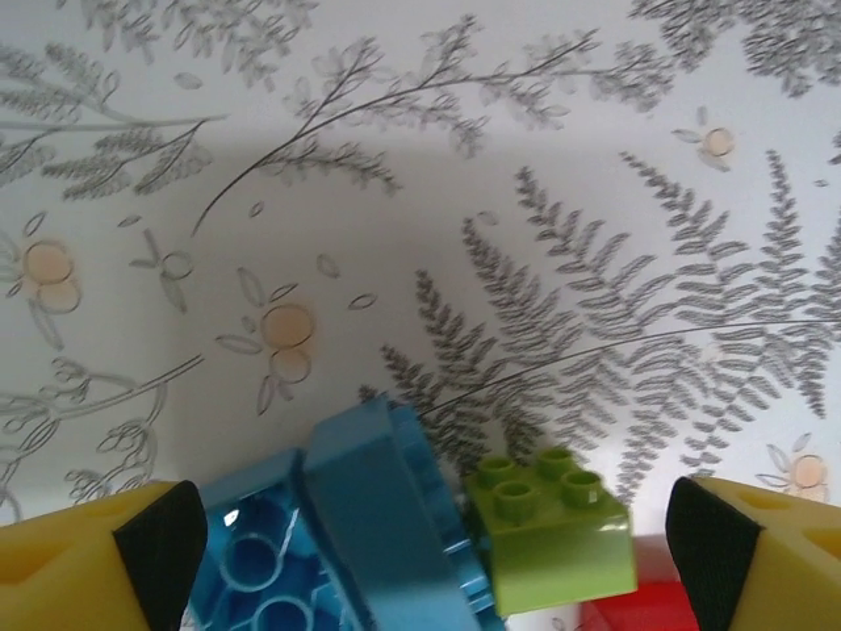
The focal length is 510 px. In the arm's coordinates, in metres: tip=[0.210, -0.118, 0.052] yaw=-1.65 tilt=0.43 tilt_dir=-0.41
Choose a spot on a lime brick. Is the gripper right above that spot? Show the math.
Lime brick: pixel (552, 533)
Going straight down, the gripper lands at: (426, 481)
Offset right in the picture ≈ 0.028 m
Offset up in the picture ≈ -0.015 m
Picture right, in the arm's axes = (cos(yaw), sin(yaw)) = (cos(-1.65), sin(-1.65)) = (-0.079, -0.997)
Picture up, in the arm's axes = (-sin(yaw), cos(yaw)) = (0.997, -0.079)
Move = offset right × picture right + offset up × picture up = 0.028 × (-0.079, -0.997) + (-0.015) × (0.997, -0.079) = (-0.017, -0.027) m
Target = tip + move = (0.210, -0.118) + (-0.017, -0.027) = (0.193, -0.145) m
Length of the move = √((-0.017)² + (-0.027)²) = 0.032 m
Lined up (within 0.02 m)? 0.032 ≥ 0.02, so no
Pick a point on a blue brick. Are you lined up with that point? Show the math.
Blue brick: pixel (375, 519)
Going straight down, the gripper lands at: (426, 481)
Offset right in the picture ≈ -0.010 m
Offset up in the picture ≈ -0.007 m
Picture right, in the arm's axes = (cos(yaw), sin(yaw)) = (cos(-1.65), sin(-1.65)) = (-0.079, -0.997)
Picture up, in the arm's axes = (-sin(yaw), cos(yaw)) = (0.997, -0.079)
Move = offset right × picture right + offset up × picture up = -0.010 × (-0.079, -0.997) + (-0.007) × (0.997, -0.079) = (-0.006, 0.011) m
Target = tip + move = (0.210, -0.118) + (-0.006, 0.011) = (0.204, -0.107) m
Length of the move = √((-0.006)² + 0.011²) = 0.013 m
Lined up (within 0.02 m)? 0.013 < 0.02, so yes
